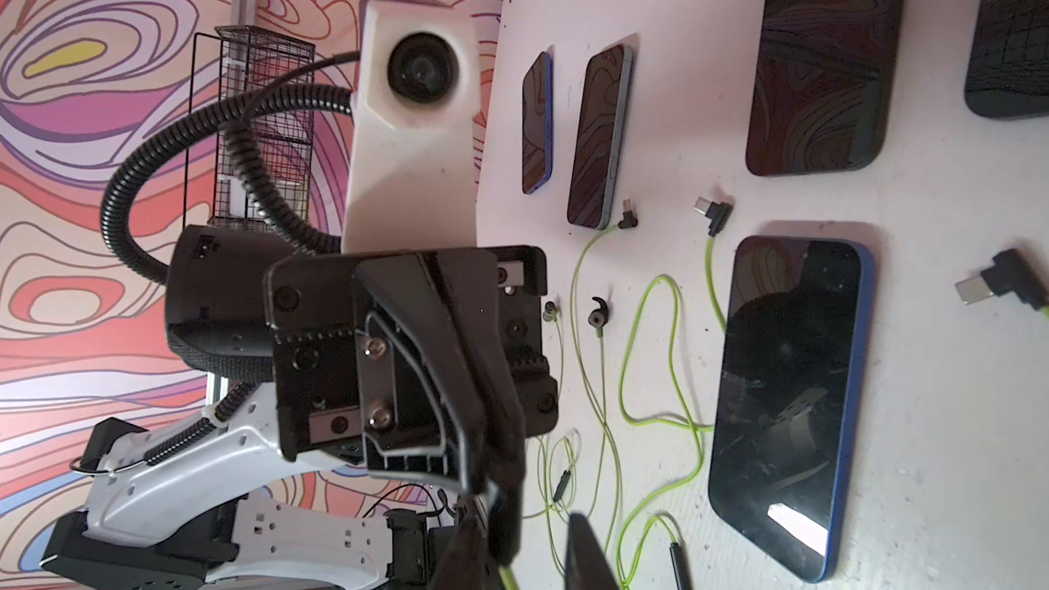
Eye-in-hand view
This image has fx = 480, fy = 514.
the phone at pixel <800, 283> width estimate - 7.3 centimetres
